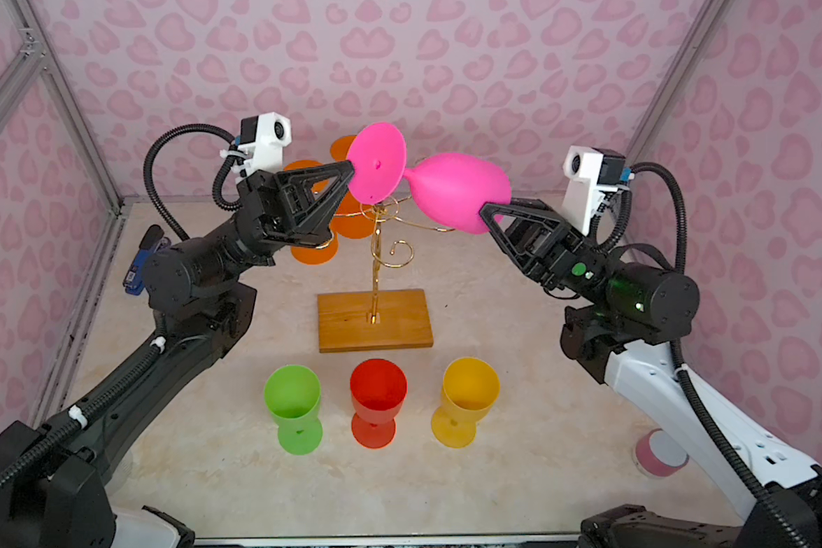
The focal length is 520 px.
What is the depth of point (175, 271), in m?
0.482
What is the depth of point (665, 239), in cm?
109.8
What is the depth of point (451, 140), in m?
1.141
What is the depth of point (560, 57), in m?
1.003
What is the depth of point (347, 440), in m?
0.874
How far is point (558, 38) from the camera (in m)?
0.973
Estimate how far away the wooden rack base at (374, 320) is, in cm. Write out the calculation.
Edge pixels: (318, 323), (429, 317)
True span: about 21.5 cm
Span in the image = sqrt((429 - 318)^2 + (323 - 317)^2) = 111 px
Depth = focal length * true span / span in the image = 520 * 21.5 / 111 = 100.7 cm
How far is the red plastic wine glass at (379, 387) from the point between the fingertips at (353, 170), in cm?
40.6
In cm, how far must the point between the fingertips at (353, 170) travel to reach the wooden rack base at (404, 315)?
55.9
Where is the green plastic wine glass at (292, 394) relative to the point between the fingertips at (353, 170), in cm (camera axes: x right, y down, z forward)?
-8.5, 30.4, 31.4
